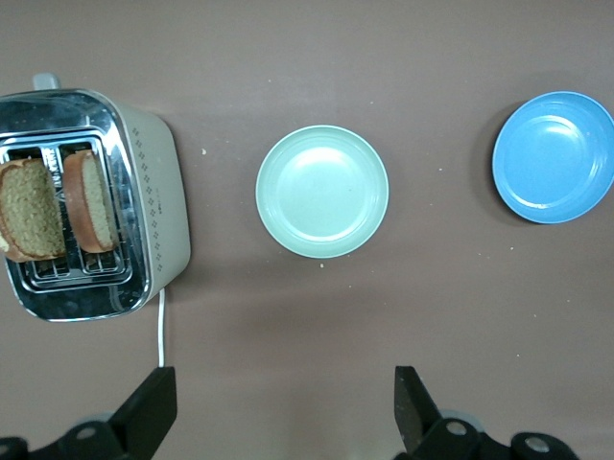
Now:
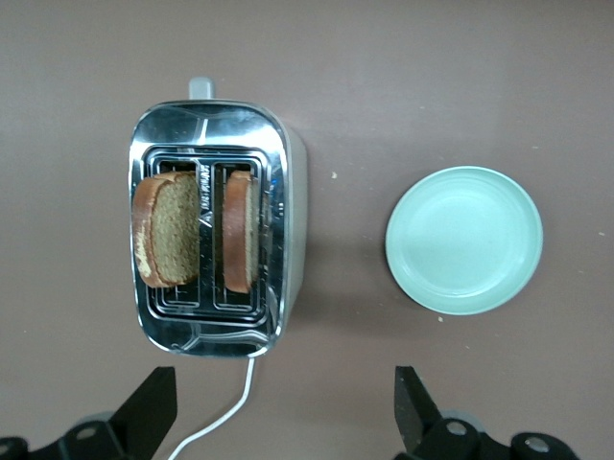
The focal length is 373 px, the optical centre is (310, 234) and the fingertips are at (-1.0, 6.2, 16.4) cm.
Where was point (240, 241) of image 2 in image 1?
[82, 205]
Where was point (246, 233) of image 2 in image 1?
[88, 199]
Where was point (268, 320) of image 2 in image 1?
[134, 277]
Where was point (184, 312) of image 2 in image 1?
[59, 283]
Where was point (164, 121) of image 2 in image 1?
[3, 113]
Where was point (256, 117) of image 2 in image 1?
[87, 100]
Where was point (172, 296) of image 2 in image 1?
[49, 273]
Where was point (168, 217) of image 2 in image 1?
[21, 197]
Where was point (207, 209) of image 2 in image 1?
[60, 187]
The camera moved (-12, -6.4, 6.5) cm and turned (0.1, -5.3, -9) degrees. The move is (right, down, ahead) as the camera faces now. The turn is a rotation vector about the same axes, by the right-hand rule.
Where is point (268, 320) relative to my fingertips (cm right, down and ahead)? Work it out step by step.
Same point in image 1: (134, 277)
Lens distortion: small
With the camera's turn undone = (134, 277) rotated by (-0.1, 5.3, 9) degrees = (170, 252)
Disparity in x = 170 - 268 = -98 px
Pixels from centre = 170 - 310 = -140 px
Depth = (focal length * move right - pixels from centre * move ahead) / disparity = (373 * (-12) - (-140) * 6.5) / (-98) = (-4476 - (-910)) / (-98) = -3566 / (-98) = 36.4 cm
Right of the camera = (x - centre x) * depth / focal length = (268 - 310) * 36.4 / 373 = -4.1 cm
Down from the camera = (y - centre y) * depth / focal length = (320 - 234) * 36.4 / 373 = 8.4 cm
Offset = (right, down, depth) - fingertips = (-4.1, 8.4, 36.4) - (-1.0, 6.2, 16.4) = (-3.1, 2.2, 20.0) cm
Is that point where the fingertips would close? no
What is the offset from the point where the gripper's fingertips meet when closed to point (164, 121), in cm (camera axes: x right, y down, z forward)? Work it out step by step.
Same point in image 1: (3, 113)
Lens distortion: small
With the camera's turn undone = (3, 113) rotated by (-0.1, 5.3, 9) degrees = (77, 81)
Disparity in x = 77 - 164 = -87 px
Pixels from centre = 77 - 310 = -233 px
Depth = (focal length * move right - pixels from centre * move ahead) / disparity = (373 * (-12) - (-233) * 6.5) / (-87) = (-4476 - (-1514.5)) / (-87) = -2961.5 / (-87) = 34.0 cm
Right of the camera = (x - centre x) * depth / focal length = (164 - 310) * 34.0 / 373 = -13.3 cm
Down from the camera = (y - centre y) * depth / focal length = (121 - 234) * 34.0 / 373 = -10.3 cm
Offset = (right, down, depth) - fingertips = (-13.3, -10.3, 34.0) - (-1.0, 6.2, 16.4) = (-12.3, -16.5, 17.6) cm
Is that point where the fingertips would close? no
